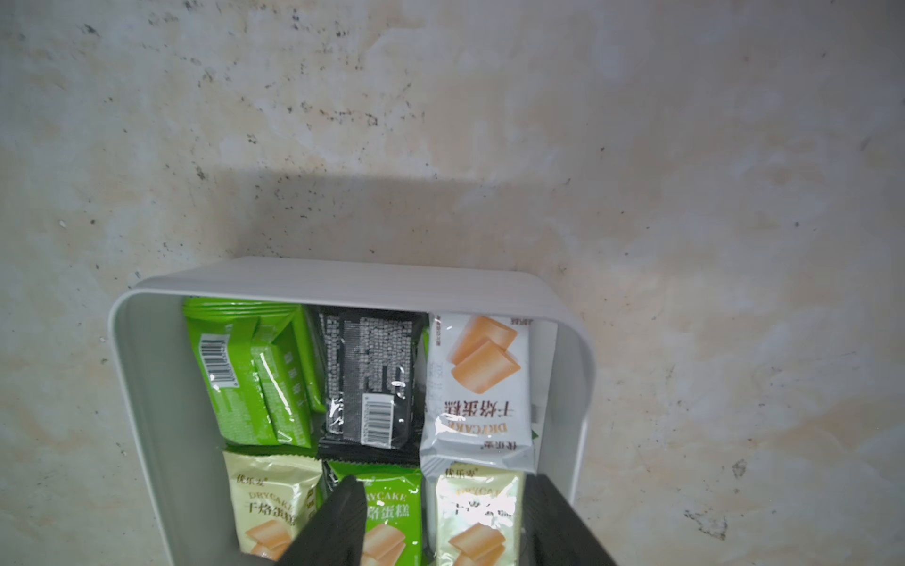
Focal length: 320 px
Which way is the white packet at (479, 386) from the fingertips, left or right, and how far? Right 1.4 cm.
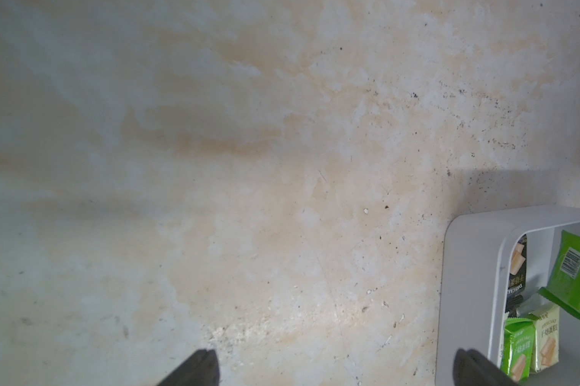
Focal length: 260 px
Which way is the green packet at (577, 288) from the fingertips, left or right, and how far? Right 22.9 cm.
